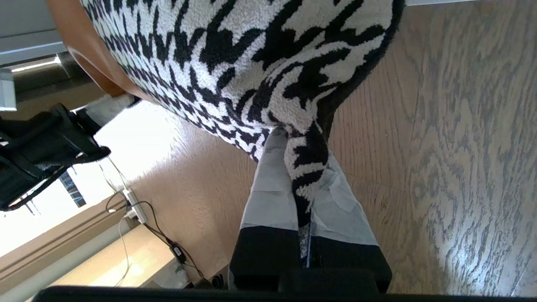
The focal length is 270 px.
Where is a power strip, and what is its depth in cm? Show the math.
Pixel: (129, 195)
Edge pixels: (125, 189), (145, 223)
Apparent size = √((145 - 125)² + (223 - 189)²) = 39 px
Actual size ≈ 21.8 cm
Depth = focal length × actual size / apparent size = 270 × 21.8 / 39 = 150.9 cm
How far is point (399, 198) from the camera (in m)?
0.35
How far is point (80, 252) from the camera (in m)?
1.37
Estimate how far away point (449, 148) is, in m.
0.28
